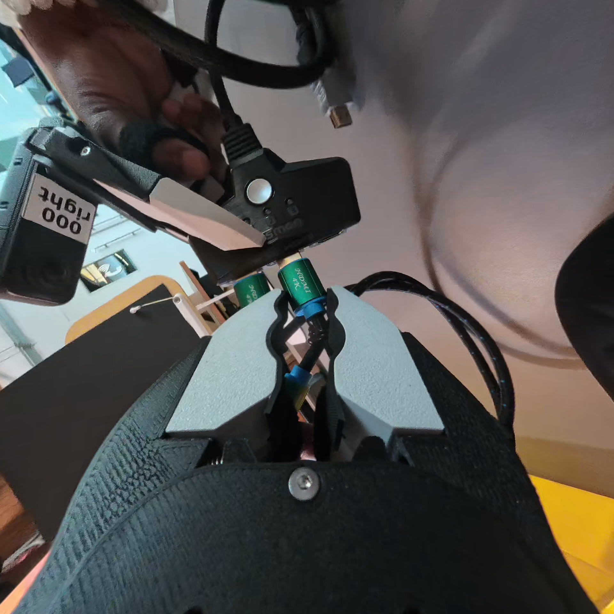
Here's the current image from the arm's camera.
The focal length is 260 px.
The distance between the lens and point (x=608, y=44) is 8.1 cm.
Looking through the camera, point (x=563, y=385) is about 15.4 cm away.
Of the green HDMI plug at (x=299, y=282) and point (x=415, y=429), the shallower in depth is point (x=415, y=429).
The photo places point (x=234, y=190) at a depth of 14.2 cm.
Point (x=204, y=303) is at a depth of 54.9 cm.
